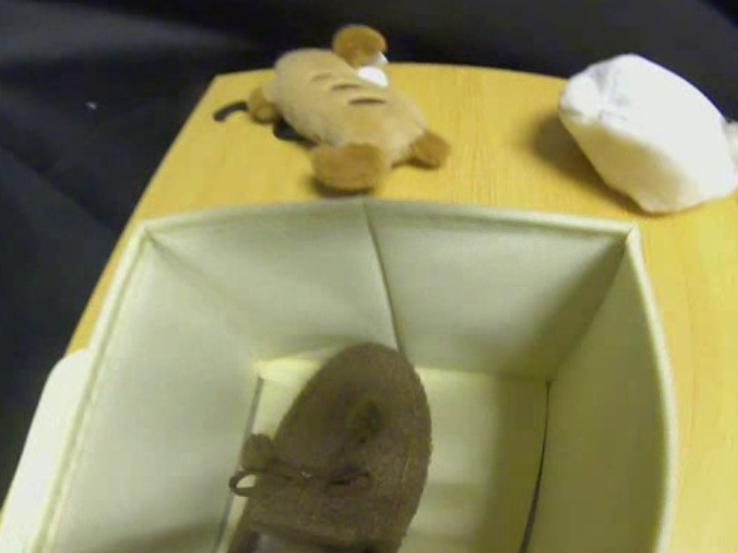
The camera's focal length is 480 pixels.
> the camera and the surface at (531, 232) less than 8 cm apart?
no
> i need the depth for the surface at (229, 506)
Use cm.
Close to 22.3 cm.
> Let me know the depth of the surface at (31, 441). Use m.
Roughly 0.285 m.
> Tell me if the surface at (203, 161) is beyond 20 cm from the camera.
yes
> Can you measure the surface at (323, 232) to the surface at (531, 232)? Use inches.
Roughly 2.8 in.
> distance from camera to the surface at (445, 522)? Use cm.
About 23.0 cm.
